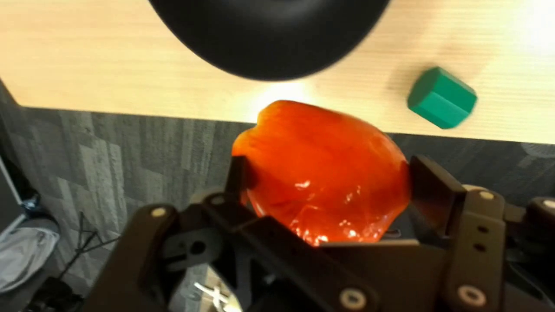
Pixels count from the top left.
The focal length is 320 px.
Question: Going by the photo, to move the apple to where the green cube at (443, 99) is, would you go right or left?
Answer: right

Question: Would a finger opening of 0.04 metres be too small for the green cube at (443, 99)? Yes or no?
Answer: Yes

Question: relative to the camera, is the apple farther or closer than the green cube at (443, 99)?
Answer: closer

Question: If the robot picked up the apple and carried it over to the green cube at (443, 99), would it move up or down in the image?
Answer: up

